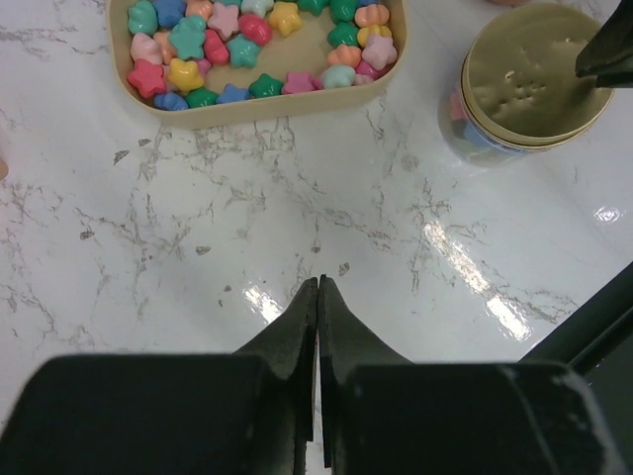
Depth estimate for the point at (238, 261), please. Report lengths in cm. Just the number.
28.5
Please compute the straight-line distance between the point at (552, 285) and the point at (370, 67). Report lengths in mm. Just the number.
210
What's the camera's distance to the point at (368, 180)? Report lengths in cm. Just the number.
28.9
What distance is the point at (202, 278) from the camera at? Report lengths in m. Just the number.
0.284
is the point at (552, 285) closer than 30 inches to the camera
yes
